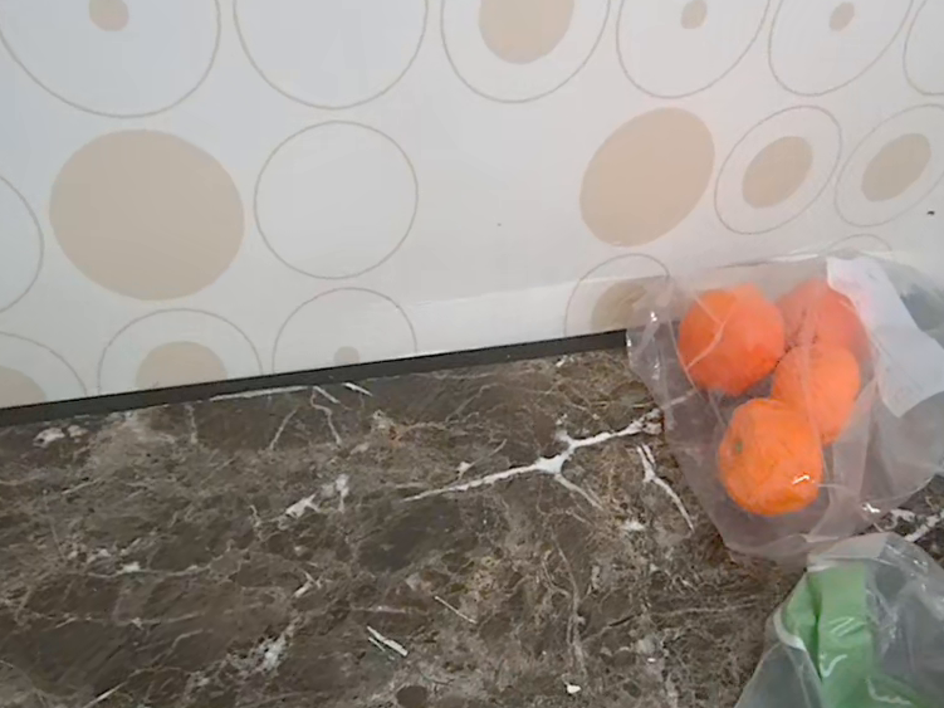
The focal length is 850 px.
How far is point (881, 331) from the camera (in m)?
0.583
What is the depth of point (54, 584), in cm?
45.3
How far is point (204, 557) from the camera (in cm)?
47.7
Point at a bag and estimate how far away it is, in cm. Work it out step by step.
Location: (831, 385)
Edge pixels: (855, 257), (894, 503)
Size in the image = sqrt((894 - 855)^2 + (503 - 257)^2) = 249 px
Physical size ≈ 16.7 cm
Distance from the camera = focal length * physical size / size in the image = 850 * 16.7 / 249 = 57.0 cm
